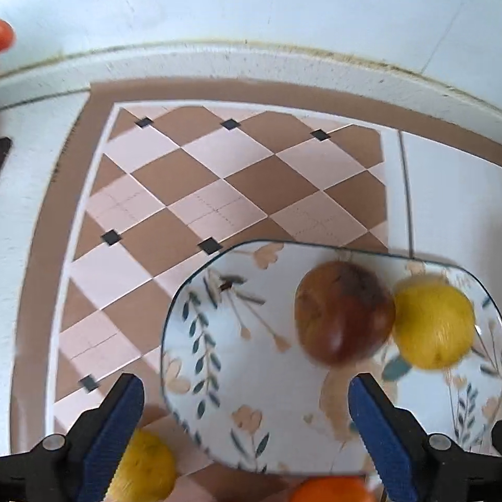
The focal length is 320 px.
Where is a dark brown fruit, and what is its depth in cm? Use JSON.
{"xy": [344, 311], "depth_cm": 16.8}
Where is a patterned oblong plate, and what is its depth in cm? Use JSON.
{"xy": [240, 384], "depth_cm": 21.9}
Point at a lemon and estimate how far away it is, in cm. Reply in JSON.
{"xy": [145, 475], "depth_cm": 17.0}
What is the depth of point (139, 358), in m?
0.230
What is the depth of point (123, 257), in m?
0.243
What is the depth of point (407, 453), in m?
0.068
